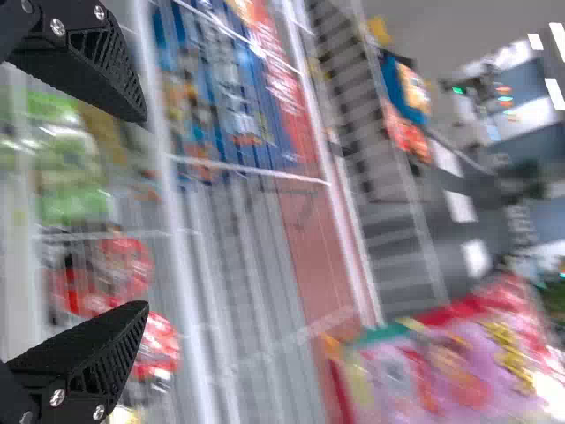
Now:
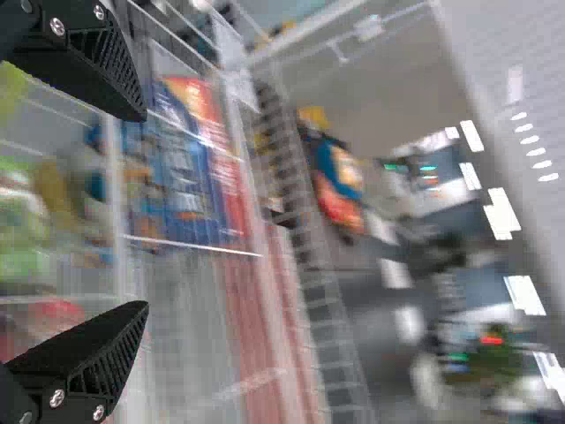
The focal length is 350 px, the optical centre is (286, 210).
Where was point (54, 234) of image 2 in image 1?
[108, 169]
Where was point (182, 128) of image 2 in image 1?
[229, 35]
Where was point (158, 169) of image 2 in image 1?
[205, 86]
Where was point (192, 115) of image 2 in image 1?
[239, 17]
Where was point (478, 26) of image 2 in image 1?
out of view
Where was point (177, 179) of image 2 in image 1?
[228, 97]
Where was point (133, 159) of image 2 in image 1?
[177, 77]
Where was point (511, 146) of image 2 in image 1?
out of view
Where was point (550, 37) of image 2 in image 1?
out of view
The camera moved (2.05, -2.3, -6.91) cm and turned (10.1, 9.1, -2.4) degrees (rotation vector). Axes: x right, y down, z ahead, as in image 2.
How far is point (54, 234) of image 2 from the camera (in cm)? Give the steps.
In image 1: (108, 169)
Lens distortion: small
Without the rotation = (108, 169) rotated by (-10.1, -9.1, 2.4) degrees = (34, 221)
Disparity in x = 34 - 54 = -20 px
Pixels from centre = 34 - 286 = -252 px
Depth = (focal length · move right - pixels from centre · move ahead) / disparity = (350 · 2.05 - (-252) · (-6.91)) / (-20) = (717.5 - 1741.32) / (-20) = -1023.82 / (-20) = 51.2 cm
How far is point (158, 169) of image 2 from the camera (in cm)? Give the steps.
In image 1: (205, 86)
Lens distortion: small
Without the rotation = (205, 86) rotated by (-10.1, -9.1, 2.4) degrees = (153, 143)
Disparity in y = 143 - 169 = -26 px
Pixels from centre = 143 - 210 = -67 px
Depth = (focal length · move down - pixels from centre · move ahead) / disparity = (350 · (-2.3) - (-67) · (-6.91)) / (-26) = (-805 - 462.97) / (-26) = -1267.97 / (-26) = 48.8 cm
